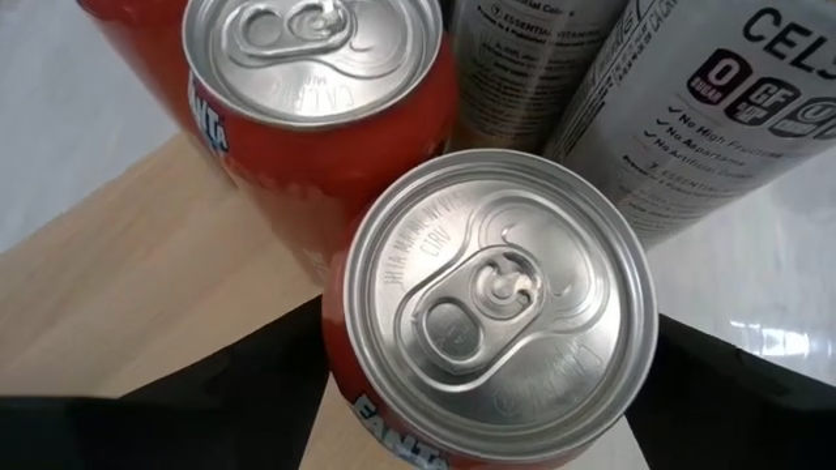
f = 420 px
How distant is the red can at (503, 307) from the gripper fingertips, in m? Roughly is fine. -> 0.04 m.
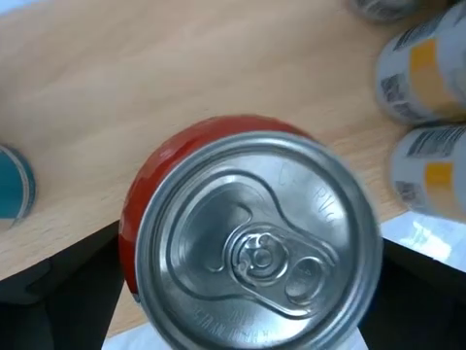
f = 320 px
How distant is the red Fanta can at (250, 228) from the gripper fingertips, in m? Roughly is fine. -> 0.04 m.
